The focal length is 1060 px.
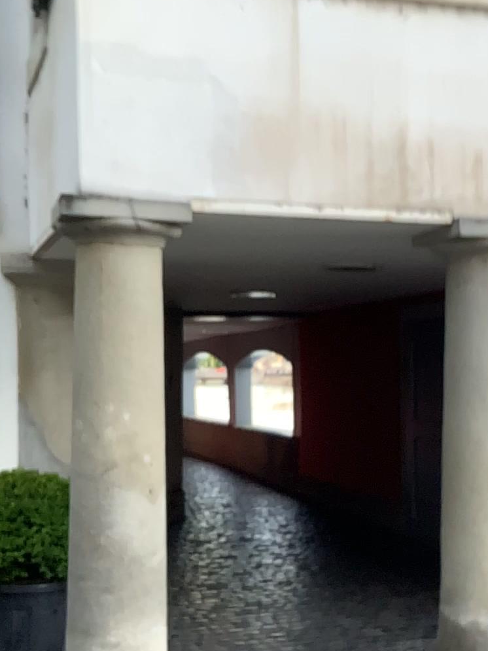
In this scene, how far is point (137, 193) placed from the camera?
4.18 m

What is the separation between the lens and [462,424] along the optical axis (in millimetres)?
4653

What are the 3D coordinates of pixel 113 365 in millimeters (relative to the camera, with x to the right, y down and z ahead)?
(-508, 156, 4164)

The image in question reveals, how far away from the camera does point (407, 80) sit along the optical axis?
4.60 meters

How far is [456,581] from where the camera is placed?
183 inches

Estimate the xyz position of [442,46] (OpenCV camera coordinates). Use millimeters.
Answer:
(869, -1223, 4653)

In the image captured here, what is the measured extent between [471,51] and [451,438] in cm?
172

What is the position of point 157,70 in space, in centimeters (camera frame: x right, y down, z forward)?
(-34, -101, 429)

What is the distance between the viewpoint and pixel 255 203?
171 inches

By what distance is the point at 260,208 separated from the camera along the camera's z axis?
4.35 metres

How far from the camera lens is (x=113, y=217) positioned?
4169 millimetres

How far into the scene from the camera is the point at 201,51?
14.3 ft

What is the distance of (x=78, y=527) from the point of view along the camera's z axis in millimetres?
4193
